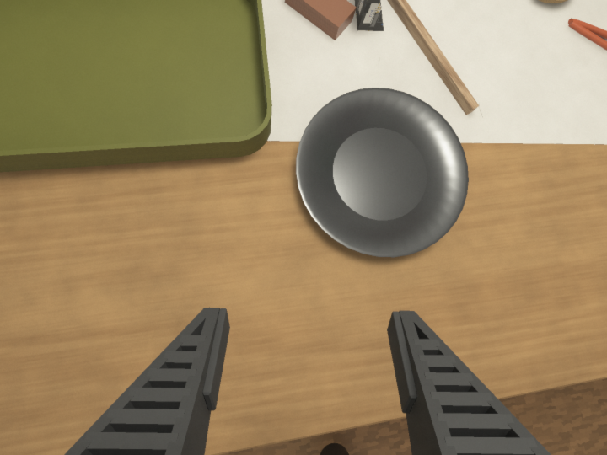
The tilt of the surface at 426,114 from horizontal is 16°.
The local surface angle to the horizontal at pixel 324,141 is 18°.
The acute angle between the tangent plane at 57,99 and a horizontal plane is 0°.
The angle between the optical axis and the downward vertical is 12°.
